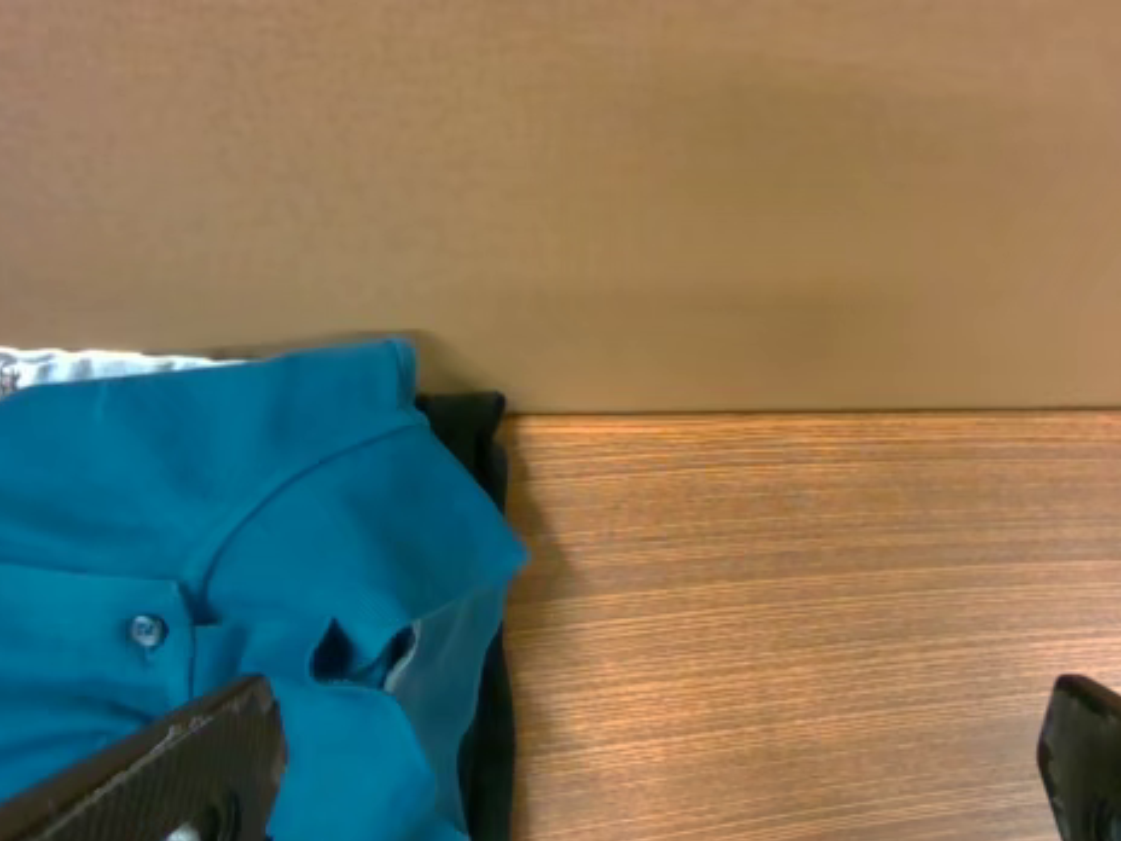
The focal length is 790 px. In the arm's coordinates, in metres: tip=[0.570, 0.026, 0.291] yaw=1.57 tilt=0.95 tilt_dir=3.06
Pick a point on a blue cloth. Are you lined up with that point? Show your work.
Blue cloth: at (240, 499)
Going straight down, the gripper lands at: (592, 812)
Offset right in the picture ≈ -0.133 m
Offset up in the picture ≈ 0.095 m
Picture right, in the arm's axes = (cos(yaw), sin(yaw)) = (cos(1.57), sin(1.57)) = (0.001, 1.000)
Picture up, in the arm's axes = (-sin(yaw), cos(yaw)) = (-1.000, 0.001)
Move = offset right × picture right + offset up × picture up = -0.133 × (0.001, 1.000) + 0.095 × (-1.000, 0.001) = (-0.095, -0.133) m
New position = tip + move = (0.570, 0.026) + (-0.095, -0.133) = (0.475, -0.107) m
Distance to move = √((-0.095)² + (-0.133)²) = 0.163 m
Lined up (within 0.02 m)? 0.163 ≥ 0.02, so no
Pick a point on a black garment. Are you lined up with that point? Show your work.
Black garment: at (465, 414)
Going straight down, the gripper lands at: (592, 812)
Offset right in the picture ≈ -0.076 m
Offset up in the picture ≈ 0.186 m
Picture right, in the arm's axes = (cos(yaw), sin(yaw)) = (cos(1.57), sin(1.57)) = (0.001, 1.000)
Picture up, in the arm's axes = (-sin(yaw), cos(yaw)) = (-1.000, 0.001)
Move = offset right × picture right + offset up × picture up = -0.076 × (0.001, 1.000) + 0.186 × (-1.000, 0.001) = (-0.186, -0.076) m
New position = tip + move = (0.570, 0.026) + (-0.186, -0.076) = (0.384, -0.050) m
Distance to move = √((-0.186)² + (-0.076)²) = 0.201 m
Lined up (within 0.02 m)? 0.201 ≥ 0.02, so no
